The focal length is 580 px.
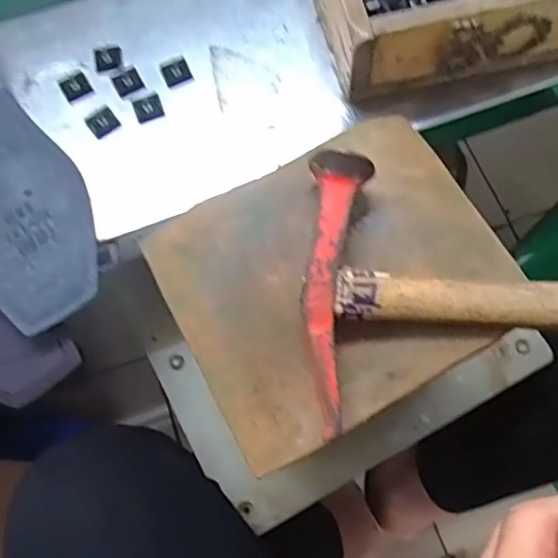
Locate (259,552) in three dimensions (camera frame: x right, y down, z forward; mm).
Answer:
(-13, 188, 396)

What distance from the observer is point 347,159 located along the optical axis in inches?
11.98

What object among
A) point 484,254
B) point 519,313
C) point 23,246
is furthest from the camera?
point 23,246

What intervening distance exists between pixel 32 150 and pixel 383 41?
0.787ft

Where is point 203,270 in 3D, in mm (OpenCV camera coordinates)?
(-43, -4, 323)

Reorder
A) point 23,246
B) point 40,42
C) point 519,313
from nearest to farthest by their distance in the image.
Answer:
1. point 519,313
2. point 23,246
3. point 40,42

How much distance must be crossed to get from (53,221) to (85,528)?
19.2 cm

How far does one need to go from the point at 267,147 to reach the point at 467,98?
0.512 ft

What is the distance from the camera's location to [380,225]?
12.83 inches

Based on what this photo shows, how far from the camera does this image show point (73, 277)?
0.358m

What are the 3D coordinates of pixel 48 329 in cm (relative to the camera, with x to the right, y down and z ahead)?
(-14.2, 3.1, 35.5)

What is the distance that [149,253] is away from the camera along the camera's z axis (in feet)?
1.079

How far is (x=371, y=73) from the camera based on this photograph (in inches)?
14.59

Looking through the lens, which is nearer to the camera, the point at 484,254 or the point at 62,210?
the point at 484,254

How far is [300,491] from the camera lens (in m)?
0.431

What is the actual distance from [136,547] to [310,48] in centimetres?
35.1

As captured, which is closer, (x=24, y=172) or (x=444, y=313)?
(x=444, y=313)

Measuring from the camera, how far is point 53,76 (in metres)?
0.409

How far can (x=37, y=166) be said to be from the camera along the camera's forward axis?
1.261 feet

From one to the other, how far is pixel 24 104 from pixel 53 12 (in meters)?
0.087

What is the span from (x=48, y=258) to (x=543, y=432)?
450mm

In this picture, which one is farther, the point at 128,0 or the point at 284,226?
the point at 128,0

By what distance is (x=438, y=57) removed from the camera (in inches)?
14.64
